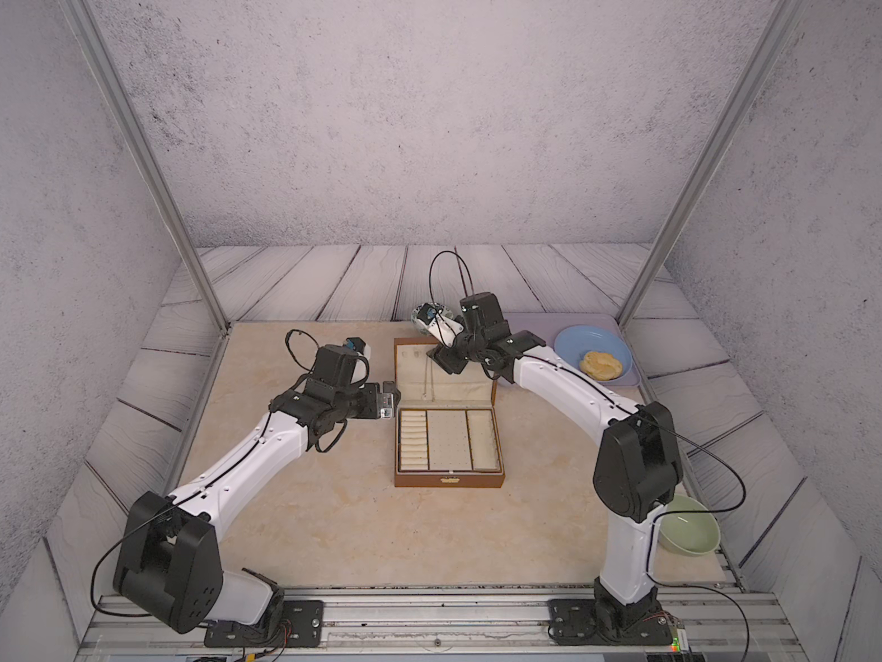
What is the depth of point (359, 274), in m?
1.144
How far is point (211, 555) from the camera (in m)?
0.430
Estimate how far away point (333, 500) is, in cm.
89.5
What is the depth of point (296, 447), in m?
0.567
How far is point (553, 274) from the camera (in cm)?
114.4
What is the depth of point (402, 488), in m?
0.913
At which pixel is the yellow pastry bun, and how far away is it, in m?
(598, 365), 1.083 m
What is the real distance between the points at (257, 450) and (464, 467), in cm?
48.7
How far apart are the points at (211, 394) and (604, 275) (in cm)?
109.1
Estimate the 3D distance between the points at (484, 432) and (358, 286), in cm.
52.4
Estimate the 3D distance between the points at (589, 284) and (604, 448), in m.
0.778
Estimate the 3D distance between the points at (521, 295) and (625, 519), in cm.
76.0
